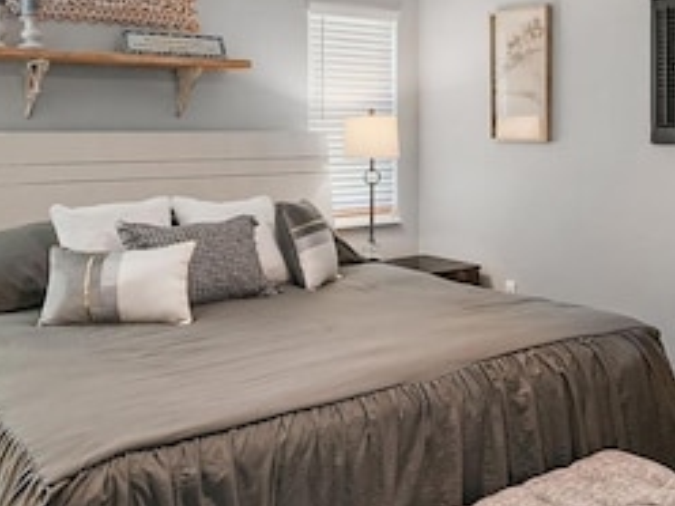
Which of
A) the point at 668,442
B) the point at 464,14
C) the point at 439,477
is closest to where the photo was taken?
the point at 439,477

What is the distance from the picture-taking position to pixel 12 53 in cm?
344

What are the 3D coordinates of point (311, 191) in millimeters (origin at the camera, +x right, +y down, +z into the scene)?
(-133, -347, 4482)

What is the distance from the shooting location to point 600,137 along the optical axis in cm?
412

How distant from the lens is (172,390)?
2.08 m

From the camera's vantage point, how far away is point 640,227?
4.00m

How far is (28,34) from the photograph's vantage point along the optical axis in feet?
11.6

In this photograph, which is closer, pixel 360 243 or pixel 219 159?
pixel 219 159

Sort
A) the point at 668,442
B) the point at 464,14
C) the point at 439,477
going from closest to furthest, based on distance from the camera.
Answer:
the point at 439,477, the point at 668,442, the point at 464,14

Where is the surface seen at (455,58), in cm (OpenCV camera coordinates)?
(72, -119, 488)

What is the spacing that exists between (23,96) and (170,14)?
2.68 ft

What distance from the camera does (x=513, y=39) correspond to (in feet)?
14.6

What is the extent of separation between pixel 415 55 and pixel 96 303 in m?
3.00

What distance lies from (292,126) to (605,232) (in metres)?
1.77

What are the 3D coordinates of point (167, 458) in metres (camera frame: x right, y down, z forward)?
(-0.34, 0.40, 1.77)

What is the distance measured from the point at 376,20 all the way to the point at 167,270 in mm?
2644

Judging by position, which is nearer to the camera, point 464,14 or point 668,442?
point 668,442

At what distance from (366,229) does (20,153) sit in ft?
7.06

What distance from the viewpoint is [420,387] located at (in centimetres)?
217

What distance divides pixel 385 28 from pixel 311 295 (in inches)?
93.3

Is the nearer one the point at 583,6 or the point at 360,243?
the point at 583,6

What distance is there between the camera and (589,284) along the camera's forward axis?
169 inches

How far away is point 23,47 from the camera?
3.52 metres
